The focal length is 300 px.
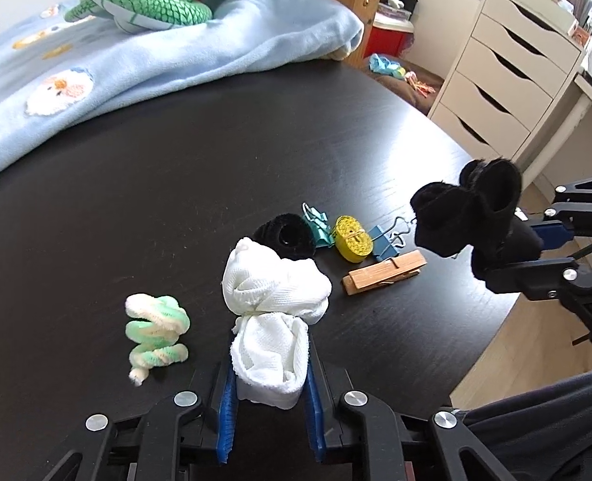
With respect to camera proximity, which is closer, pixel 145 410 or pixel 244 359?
pixel 244 359

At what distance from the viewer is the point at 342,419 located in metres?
0.070

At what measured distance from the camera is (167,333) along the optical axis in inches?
4.83

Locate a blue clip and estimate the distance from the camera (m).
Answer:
(384, 241), 0.193 m

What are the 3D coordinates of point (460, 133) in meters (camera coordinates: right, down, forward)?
(0.589, -0.390, 0.887)

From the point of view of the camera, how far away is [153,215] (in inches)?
7.41

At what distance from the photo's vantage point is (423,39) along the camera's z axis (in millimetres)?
1233

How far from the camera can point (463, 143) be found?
89.9 centimetres

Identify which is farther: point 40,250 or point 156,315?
point 40,250

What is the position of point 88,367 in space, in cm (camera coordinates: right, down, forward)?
(-11.7, 7.0, 12.5)

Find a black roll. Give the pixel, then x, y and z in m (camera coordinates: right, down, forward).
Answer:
(286, 238), at (-0.006, -0.001, 0.179)

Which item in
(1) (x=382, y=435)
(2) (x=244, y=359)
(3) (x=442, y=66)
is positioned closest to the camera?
(1) (x=382, y=435)

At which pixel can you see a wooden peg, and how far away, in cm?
(384, 272), 17.8 cm

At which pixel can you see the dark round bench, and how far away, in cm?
(122, 196), 19.3 cm

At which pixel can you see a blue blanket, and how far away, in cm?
(74, 85), 21.8 cm

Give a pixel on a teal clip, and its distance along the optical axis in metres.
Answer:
[317,229], 0.187 metres

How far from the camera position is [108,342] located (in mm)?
136

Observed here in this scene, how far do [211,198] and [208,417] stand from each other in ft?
0.528

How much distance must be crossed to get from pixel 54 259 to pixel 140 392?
0.115 meters

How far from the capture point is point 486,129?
79.3 cm

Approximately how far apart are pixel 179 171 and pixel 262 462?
0.680ft

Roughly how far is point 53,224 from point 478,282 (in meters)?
0.337

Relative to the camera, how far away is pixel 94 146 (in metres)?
0.220
